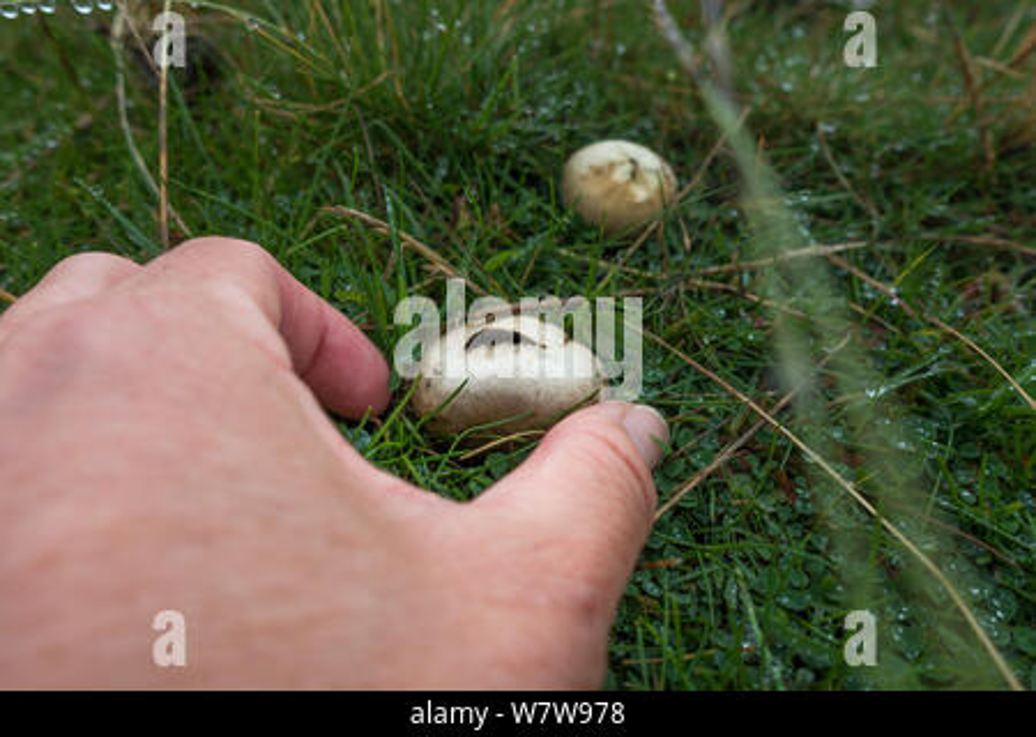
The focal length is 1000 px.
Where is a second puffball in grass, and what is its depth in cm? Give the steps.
Pixel: (618, 185)
Endpoints: (562, 180), (675, 190)
Apparent size = √((675 - 562)² + (190 - 180)²) = 113 px
Physical size ≈ 4.0 cm
Distance from the camera = focal length · physical size / apparent size = 1000 · 4.0 / 113 = 35.4 cm
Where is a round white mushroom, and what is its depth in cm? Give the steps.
Pixel: (505, 376)
Endpoints: (415, 390), (599, 365)
Apparent size = √((599 - 415)² + (390 - 365)²) = 186 px
Physical size ≈ 5.3 cm
Distance from the camera = focal length · physical size / apparent size = 1000 · 5.3 / 186 = 28.5 cm
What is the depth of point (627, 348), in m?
0.321
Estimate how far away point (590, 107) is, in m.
0.403
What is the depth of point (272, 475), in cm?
20.3
